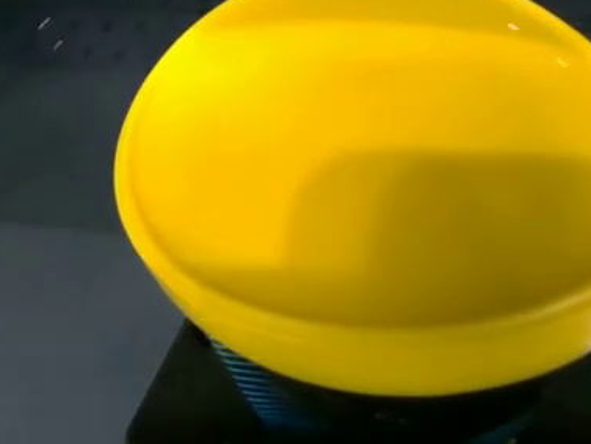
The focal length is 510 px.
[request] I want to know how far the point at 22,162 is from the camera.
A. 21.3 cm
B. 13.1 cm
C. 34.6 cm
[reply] C. 34.6 cm
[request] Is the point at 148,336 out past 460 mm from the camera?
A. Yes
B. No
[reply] B. No
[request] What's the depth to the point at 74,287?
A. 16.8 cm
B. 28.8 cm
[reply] B. 28.8 cm
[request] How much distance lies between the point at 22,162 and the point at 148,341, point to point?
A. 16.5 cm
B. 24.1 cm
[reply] A. 16.5 cm
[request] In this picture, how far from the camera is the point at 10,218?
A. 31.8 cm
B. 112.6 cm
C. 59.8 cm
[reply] A. 31.8 cm
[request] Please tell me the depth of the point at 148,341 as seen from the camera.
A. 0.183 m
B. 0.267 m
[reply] B. 0.267 m
